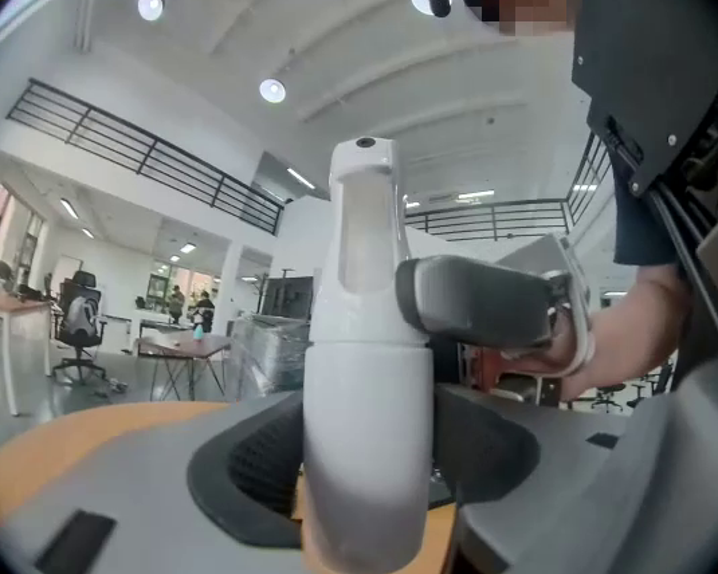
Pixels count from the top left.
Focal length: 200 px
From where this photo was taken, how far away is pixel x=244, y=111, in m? roughly 4.53 metres
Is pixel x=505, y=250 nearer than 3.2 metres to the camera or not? no
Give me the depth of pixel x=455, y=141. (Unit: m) roughly 5.47 metres
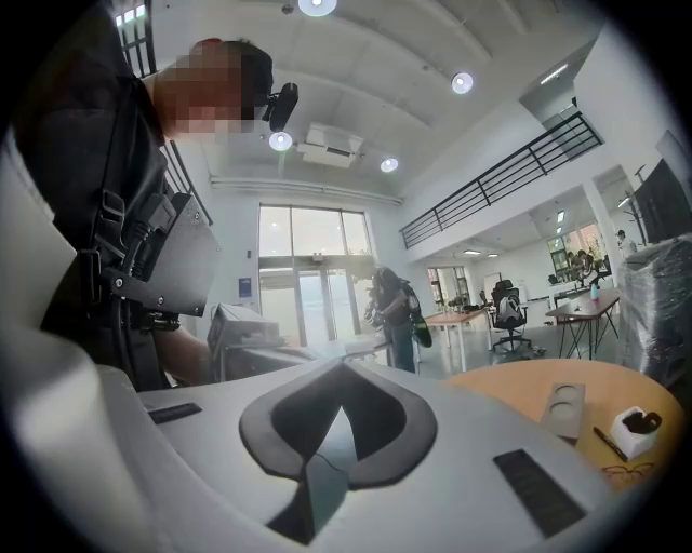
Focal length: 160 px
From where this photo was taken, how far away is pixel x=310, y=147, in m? roughly 4.40 metres
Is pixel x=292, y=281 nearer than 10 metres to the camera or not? yes
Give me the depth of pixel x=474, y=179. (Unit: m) roughly 4.01 metres
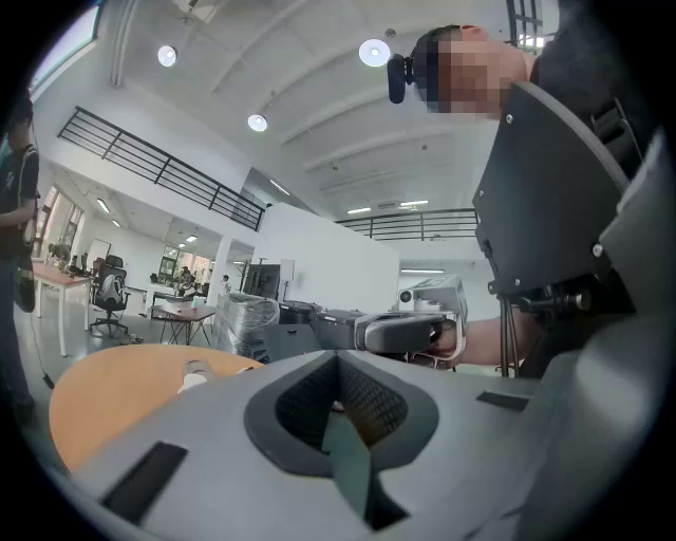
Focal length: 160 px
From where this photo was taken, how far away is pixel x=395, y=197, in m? roughly 7.97 metres
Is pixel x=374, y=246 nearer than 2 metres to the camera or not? no
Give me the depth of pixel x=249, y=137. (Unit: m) roughly 5.09 metres
